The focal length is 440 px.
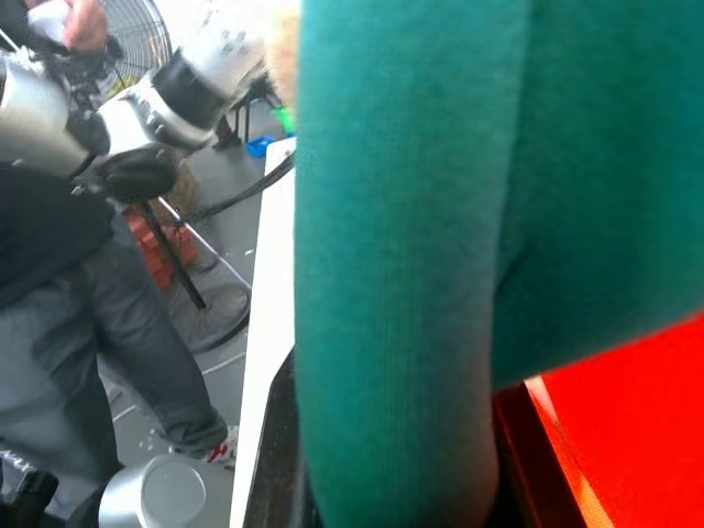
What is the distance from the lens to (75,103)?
0.295 metres

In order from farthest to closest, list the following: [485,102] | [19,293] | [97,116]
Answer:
[19,293]
[97,116]
[485,102]

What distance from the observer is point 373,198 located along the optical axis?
0.047 metres

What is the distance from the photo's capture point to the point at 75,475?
67.5cm

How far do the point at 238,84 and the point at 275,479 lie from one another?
0.309 meters

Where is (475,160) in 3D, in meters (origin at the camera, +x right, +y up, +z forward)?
(0.014, 0.011, 0.048)

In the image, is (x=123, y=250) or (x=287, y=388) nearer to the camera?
(x=287, y=388)

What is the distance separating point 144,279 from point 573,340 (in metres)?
0.798

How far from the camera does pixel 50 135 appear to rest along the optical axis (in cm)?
28.4

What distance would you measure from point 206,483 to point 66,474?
42.0 cm

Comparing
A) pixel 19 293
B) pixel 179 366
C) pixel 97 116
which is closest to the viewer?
pixel 97 116

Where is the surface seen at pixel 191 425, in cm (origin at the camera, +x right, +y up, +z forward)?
(-35.0, -36.7, 98.0)

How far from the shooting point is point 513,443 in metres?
0.061

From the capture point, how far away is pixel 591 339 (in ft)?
0.199

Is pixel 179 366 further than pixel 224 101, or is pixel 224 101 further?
pixel 179 366

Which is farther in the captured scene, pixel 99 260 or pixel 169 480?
pixel 99 260

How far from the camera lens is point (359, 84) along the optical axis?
0.046 meters

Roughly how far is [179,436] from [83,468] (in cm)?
32.7

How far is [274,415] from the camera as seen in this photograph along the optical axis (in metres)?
0.064

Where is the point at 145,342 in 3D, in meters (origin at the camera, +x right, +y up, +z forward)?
(-0.364, -0.143, 0.784)

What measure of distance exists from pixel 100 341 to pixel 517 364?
807 millimetres

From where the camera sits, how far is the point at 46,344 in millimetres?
579
